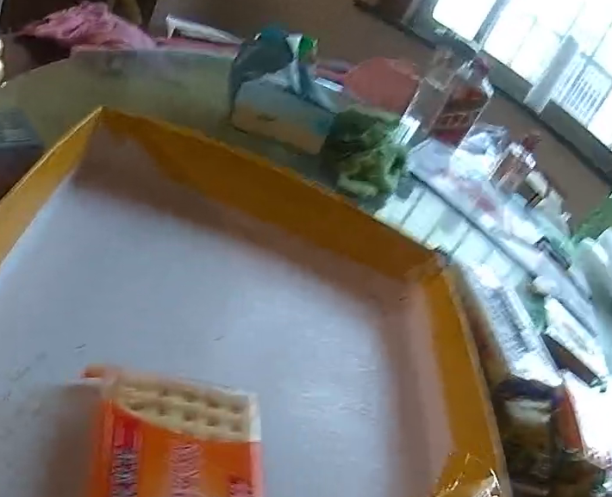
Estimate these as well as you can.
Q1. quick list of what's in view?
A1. A packet in a shallow box, with a tissue box, a green cloth, clear bottles, assorted packages, a pink cloth and a window behind.

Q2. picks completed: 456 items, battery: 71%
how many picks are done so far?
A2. 456 items

Q3. Is the surface at column 114, row 231 or is the orange cracker pack located at column 179, row 463 the farther one from the camera? Reply in plain English.
A3. When the surface at column 114, row 231 and the orange cracker pack located at column 179, row 463 are compared by camera distance, the farther is the surface at column 114, row 231.

Q4. If I drew a straight line from the surface at column 185, row 15 to the orange cracker pack located at column 179, row 463, how long would it be? A rough figure will do. Reply in plain English.
A4. Taking depth into account, the surface at column 185, row 15 and the orange cracker pack located at column 179, row 463 are 196 cm apart.

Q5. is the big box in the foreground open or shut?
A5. It's open at the top, with its pale inside showing.

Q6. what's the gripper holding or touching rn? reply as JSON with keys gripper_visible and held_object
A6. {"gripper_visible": false, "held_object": null}

Q7. Check whether the distance from the camera to the surface at column 432, row 480 exceeds 48 cm.
A7. Nope

